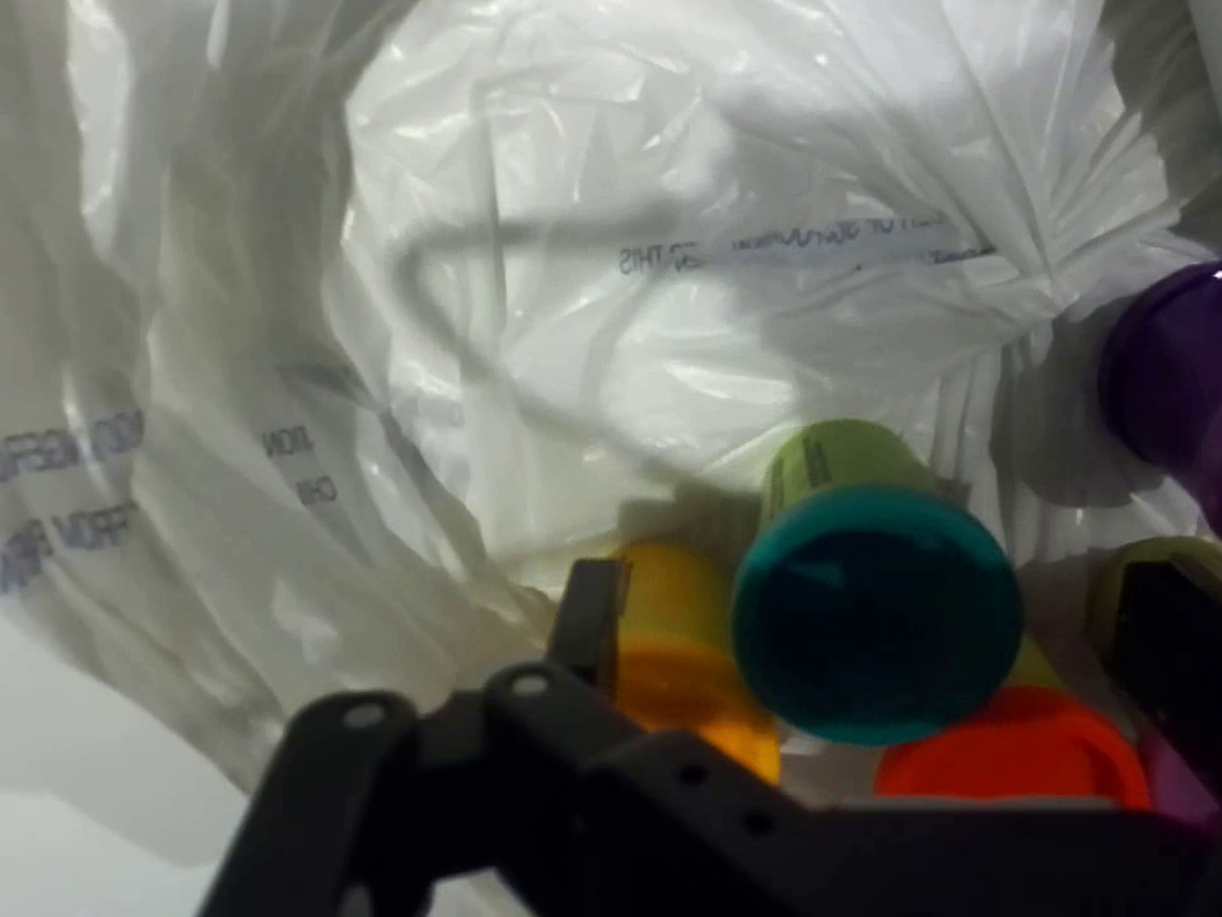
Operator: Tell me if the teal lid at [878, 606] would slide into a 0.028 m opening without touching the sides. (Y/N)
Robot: N
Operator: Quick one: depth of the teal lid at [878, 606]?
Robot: 15.6 cm
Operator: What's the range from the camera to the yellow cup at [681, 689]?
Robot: 16.9 cm
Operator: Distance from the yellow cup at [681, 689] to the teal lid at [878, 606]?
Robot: 3.9 cm
